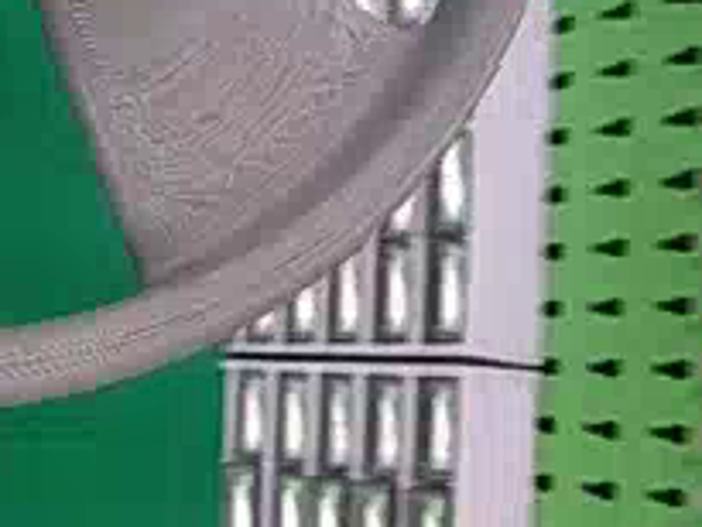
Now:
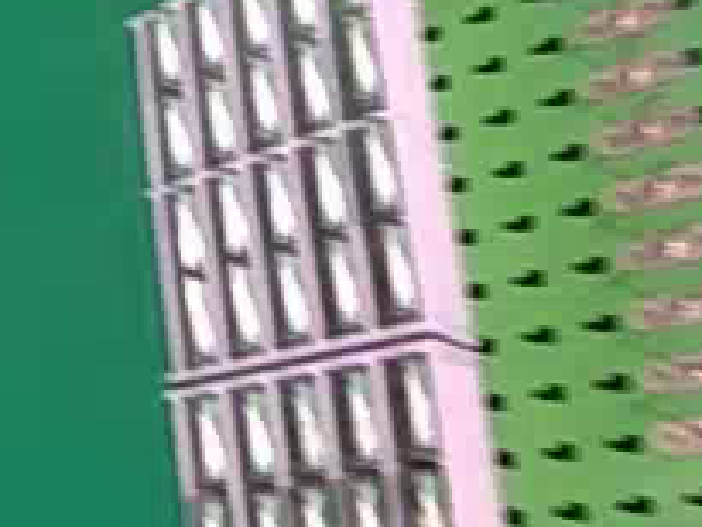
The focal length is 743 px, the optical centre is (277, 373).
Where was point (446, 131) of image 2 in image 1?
[556, 134]
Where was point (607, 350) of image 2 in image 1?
[673, 397]
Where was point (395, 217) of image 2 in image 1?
[459, 236]
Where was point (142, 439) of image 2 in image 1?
[189, 403]
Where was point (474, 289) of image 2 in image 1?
[549, 306]
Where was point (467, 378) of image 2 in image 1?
[509, 400]
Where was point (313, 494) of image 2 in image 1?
[332, 488]
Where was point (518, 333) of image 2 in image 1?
[585, 359]
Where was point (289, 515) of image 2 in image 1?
[308, 501]
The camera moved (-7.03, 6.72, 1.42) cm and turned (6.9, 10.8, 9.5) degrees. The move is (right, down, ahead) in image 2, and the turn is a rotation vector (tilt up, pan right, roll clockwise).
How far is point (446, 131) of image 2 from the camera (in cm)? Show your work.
Same point in image 1: (556, 134)
Lens distortion: small
Corrected for the turn = (556, 134) rotated by (-6.9, -10.8, -9.5) degrees = (367, 210)
Disparity in x = 367 - 446 = -79 px
Pixels from centre = 367 - 277 = 90 px
Depth = (focal length * move right - pixels from centre * move ahead) / disparity = (743 * (-7.03) - 90 * 1.42) / (-79) = (-5223.29 - 127.8) / (-79) = -5351.09 / (-79) = 67.7 cm
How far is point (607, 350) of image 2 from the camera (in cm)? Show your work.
Same point in image 1: (673, 397)
Lens distortion: small
Corrected for the turn = (673, 397) rotated by (-6.9, -10.8, -9.5) degrees = (516, 432)
Disparity in x = 516 - 607 = -91 px
Pixels from centre = 516 - 277 = 239 px
Depth = (focal length * move right - pixels from centre * move ahead) / disparity = (743 * (-7.03) - 239 * 1.42) / (-91) = (-5223.29 - 339.38) / (-91) = -5562.67 / (-91) = 61.1 cm
